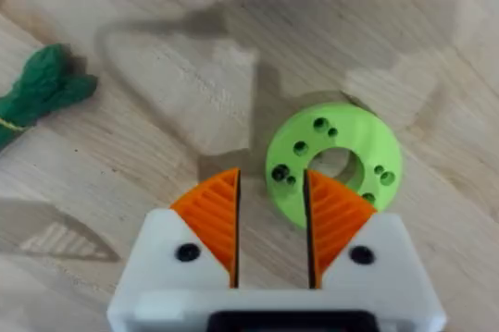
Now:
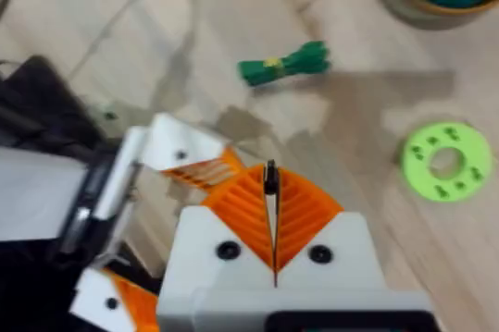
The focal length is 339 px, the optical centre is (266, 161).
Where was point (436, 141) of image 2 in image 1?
[304, 146]
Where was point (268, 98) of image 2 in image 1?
[27, 165]
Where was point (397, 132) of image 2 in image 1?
[249, 147]
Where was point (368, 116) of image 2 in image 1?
[193, 138]
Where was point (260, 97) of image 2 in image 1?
[13, 168]
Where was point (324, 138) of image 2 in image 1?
[145, 193]
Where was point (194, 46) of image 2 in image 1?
out of view
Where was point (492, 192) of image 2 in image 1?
[419, 183]
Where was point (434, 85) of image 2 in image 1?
[273, 55]
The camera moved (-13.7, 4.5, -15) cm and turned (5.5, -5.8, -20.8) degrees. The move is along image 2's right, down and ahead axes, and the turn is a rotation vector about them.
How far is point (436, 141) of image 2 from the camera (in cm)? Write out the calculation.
In image 1: (304, 146)
Lens distortion: small
Corrected for the turn = (304, 146) rotated by (-5.5, 5.8, 20.8) degrees = (336, 199)
Shift in x = 336 - 436 = -100 px
Pixels from centre = 336 - 266 = 70 px
Depth = (focal length * move right - pixels from centre * move ahead) / shift = (339 * (-13.7) - 70 * (-15)) / (-100) = (-4644.3 - (-1050)) / (-100) = -3594.3 / (-100) = 35.9 cm
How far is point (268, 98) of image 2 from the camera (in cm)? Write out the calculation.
In image 1: (27, 165)
Lens distortion: small
Corrected for the turn = (27, 165) rotated by (-5.5, 5.8, 20.8) degrees = (83, 122)
Shift in x = 83 - 268 = -185 px
Pixels from centre = 83 - 266 = -183 px
Depth = (focal length * move right - pixels from centre * move ahead) / shift = (339 * (-13.7) - (-183) * (-15)) / (-185) = (-4644.3 - 2745) / (-185) = -7389.3 / (-185) = 39.9 cm
